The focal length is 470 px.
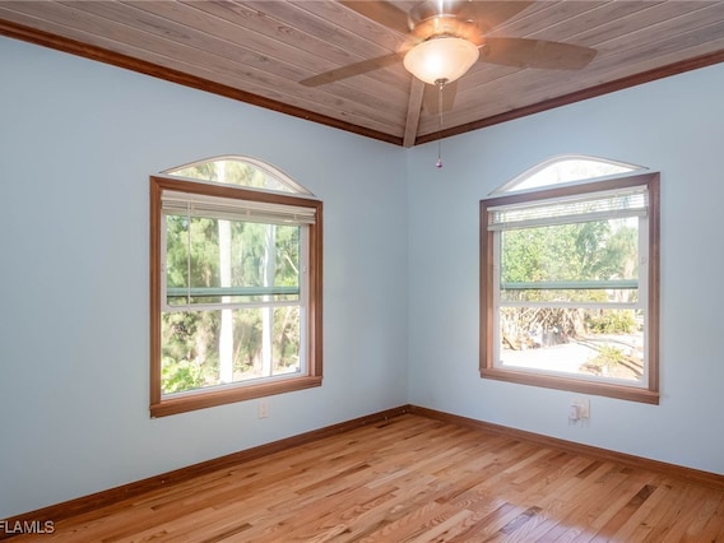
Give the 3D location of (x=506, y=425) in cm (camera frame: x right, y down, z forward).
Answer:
(119, 126, 381)

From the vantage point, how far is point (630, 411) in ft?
10.4

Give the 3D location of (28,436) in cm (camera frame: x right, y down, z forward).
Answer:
(-176, 87, 252)

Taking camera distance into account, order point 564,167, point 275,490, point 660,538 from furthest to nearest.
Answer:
1. point 564,167
2. point 275,490
3. point 660,538

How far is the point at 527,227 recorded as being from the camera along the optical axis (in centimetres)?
377

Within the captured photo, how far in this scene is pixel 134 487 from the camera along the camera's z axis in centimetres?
285

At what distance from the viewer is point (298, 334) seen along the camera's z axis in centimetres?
385

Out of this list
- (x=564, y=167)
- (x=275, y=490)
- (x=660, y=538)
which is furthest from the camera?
(x=564, y=167)

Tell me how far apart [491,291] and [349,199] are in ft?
4.76

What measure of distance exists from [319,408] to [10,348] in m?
2.12

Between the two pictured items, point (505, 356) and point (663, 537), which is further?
point (505, 356)

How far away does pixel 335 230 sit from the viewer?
13.1 feet

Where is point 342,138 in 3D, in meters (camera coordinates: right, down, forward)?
(-0.17, -1.15, 4.05)

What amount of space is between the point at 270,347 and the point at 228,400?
53cm

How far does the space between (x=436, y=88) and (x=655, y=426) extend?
8.82 ft

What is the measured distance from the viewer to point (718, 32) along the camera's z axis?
253cm

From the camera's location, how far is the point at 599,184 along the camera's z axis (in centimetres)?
333

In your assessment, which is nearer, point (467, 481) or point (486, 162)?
point (467, 481)

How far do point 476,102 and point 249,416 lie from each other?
114 inches

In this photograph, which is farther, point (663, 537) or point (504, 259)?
point (504, 259)

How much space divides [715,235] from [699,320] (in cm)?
54

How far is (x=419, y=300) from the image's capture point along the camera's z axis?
4490mm

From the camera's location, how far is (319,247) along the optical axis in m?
3.85
